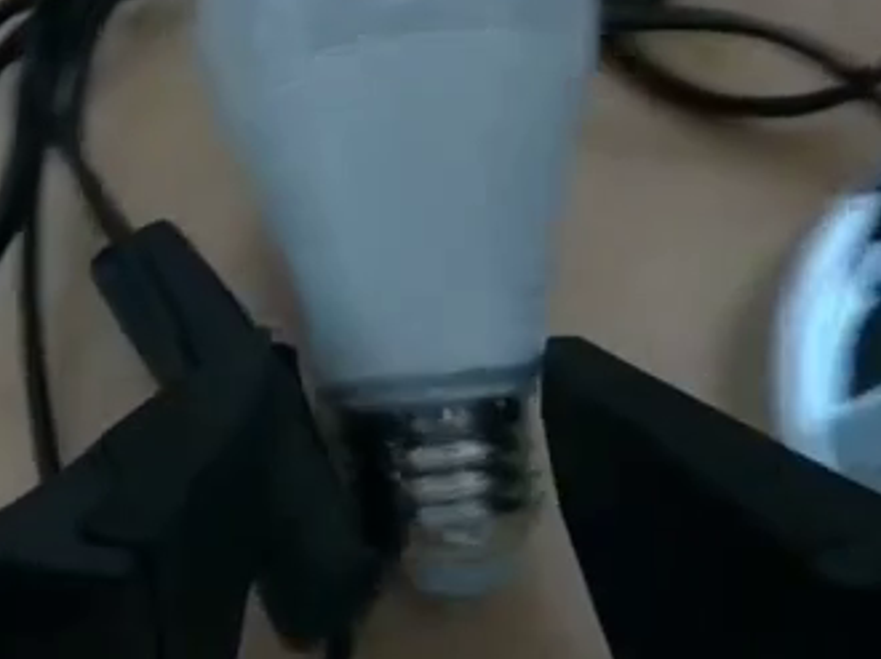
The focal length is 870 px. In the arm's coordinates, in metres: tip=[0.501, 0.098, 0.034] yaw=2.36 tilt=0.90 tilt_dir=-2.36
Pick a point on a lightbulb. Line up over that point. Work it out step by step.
Lightbulb: at (393, 137)
Spot straight below the gripper: (401, 381)
Gap right in the image ≈ -0.001 m
Gap up in the image ≈ 0.029 m
Image right, in the arm's axes = (cos(yaw), sin(yaw)) = (cos(2.36), sin(2.36)) = (-0.710, 0.704)
Image up, in the arm's axes = (-sin(yaw), cos(yaw)) = (-0.704, -0.710)
Move = gap right × image right + gap up × image up = -0.001 × (-0.710, 0.704) + 0.029 × (-0.704, -0.710) = (-0.020, -0.021) m
New position = tip + move = (0.501, 0.098) + (-0.020, -0.021) = (0.481, 0.077) m
Distance to move = √((-0.020)² + (-0.021)²) = 0.029 m
Lined up before the move (within 0.02 m)? 0.029 ≥ 0.02, so no
